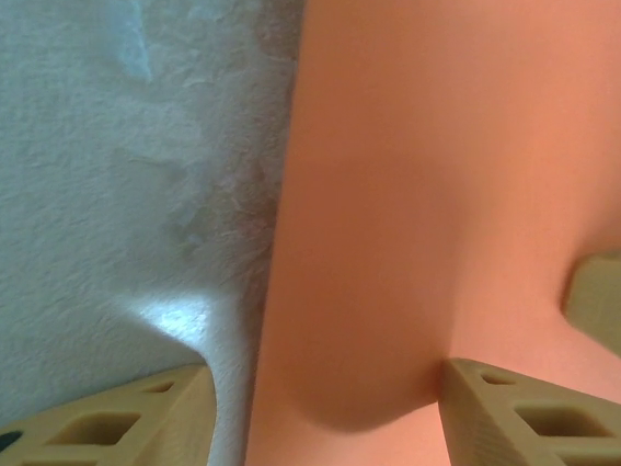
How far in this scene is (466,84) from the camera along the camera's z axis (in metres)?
0.084

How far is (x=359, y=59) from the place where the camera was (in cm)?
7.9

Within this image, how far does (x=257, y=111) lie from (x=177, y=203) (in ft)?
0.073

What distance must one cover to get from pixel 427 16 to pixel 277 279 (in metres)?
0.059

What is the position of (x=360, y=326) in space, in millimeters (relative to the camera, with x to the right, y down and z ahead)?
(11, 21, 95)

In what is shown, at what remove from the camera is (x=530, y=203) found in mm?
95

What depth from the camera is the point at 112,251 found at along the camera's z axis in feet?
0.243

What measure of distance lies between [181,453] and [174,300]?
27mm

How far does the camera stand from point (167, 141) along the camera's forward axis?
0.072 meters

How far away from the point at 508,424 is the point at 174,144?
0.070 m

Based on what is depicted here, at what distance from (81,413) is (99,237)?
0.097ft

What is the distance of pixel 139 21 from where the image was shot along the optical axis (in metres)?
0.064

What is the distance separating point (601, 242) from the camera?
0.333 feet

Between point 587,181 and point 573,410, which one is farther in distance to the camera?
point 587,181

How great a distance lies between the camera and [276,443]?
0.334ft

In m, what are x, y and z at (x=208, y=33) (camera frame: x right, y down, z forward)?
(-0.017, -0.033, 0.070)

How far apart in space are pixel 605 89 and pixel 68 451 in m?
0.122

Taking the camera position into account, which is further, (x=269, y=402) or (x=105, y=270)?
(x=269, y=402)

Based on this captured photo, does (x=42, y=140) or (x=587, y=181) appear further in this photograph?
(x=587, y=181)

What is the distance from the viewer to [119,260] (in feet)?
0.247

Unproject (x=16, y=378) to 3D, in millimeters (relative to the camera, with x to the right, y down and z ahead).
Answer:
(-49, 25, 73)
